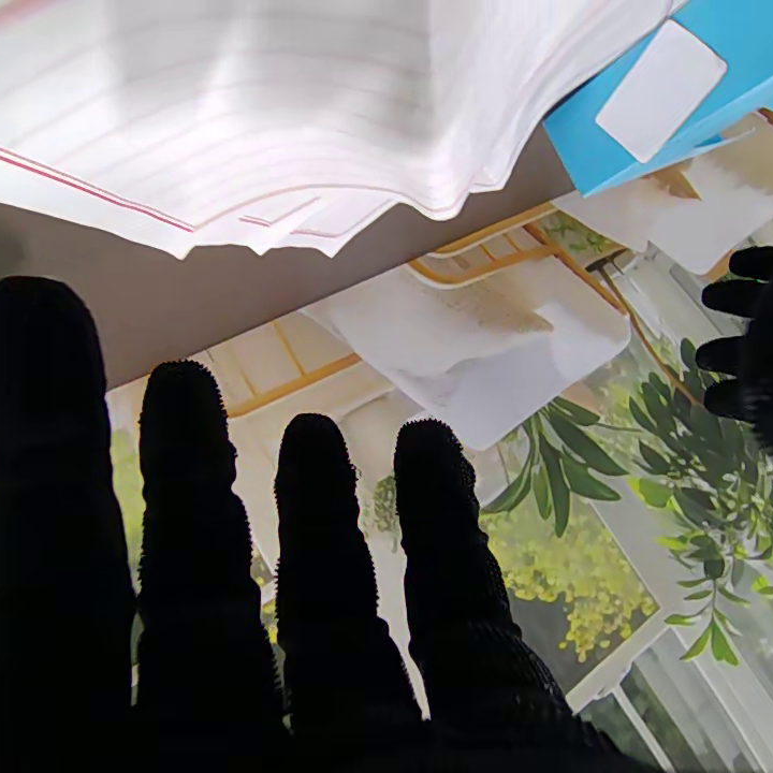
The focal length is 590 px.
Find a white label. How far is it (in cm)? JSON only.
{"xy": [659, 88], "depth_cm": 32.3}
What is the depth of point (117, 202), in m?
0.202
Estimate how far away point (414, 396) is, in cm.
58.2
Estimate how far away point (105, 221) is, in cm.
21.3
